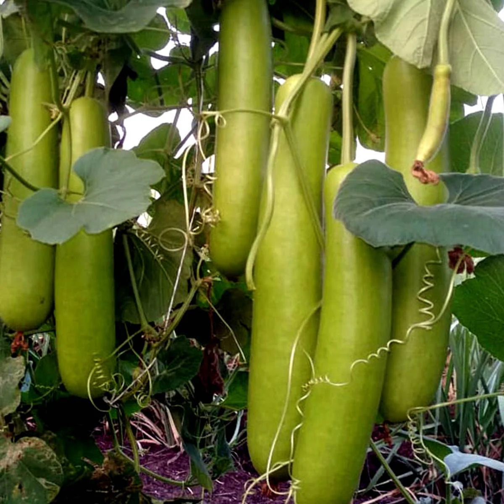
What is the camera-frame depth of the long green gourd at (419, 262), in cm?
43.8
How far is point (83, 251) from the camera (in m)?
0.510
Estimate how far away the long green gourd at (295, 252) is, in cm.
44.5
